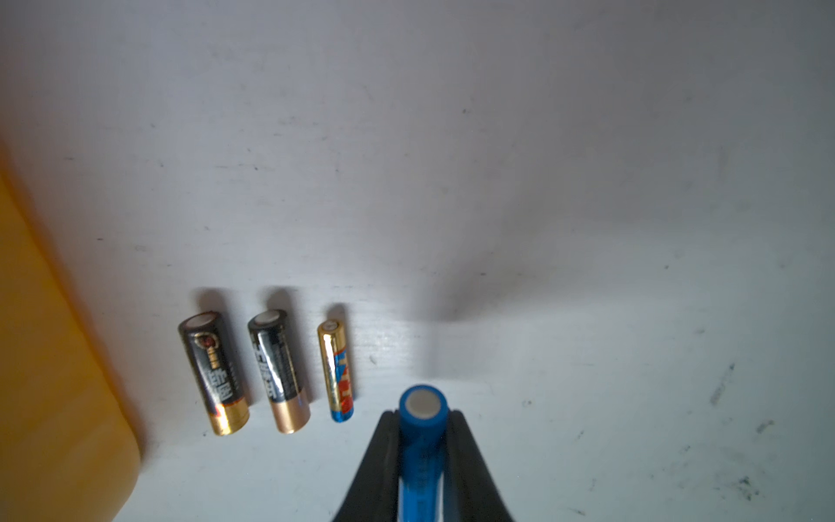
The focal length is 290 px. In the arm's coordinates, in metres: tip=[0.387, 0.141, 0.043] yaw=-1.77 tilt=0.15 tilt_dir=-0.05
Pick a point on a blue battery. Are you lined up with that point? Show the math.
Blue battery: at (424, 410)
Spot straight below the gripper: (417, 426)
Error right in the picture ≈ 0.002 m
Error up in the picture ≈ 0.014 m
Picture right, in the arm's axes = (cos(yaw), sin(yaw)) = (cos(-1.77), sin(-1.77)) = (-0.198, -0.980)
Picture up, in the arm's axes = (-sin(yaw), cos(yaw)) = (0.980, -0.198)
Move = error right * picture right + error up * picture up = 0.002 * (-0.198, -0.980) + 0.014 * (0.980, -0.198) = (0.013, -0.005) m
Target = tip + move = (0.387, 0.141) + (0.013, -0.005) = (0.400, 0.136) m
Distance to move = sqrt(0.013^2 + (-0.005)^2) = 0.014 m
Lined up (within 0.02 m)? 0.014 < 0.02, so yes
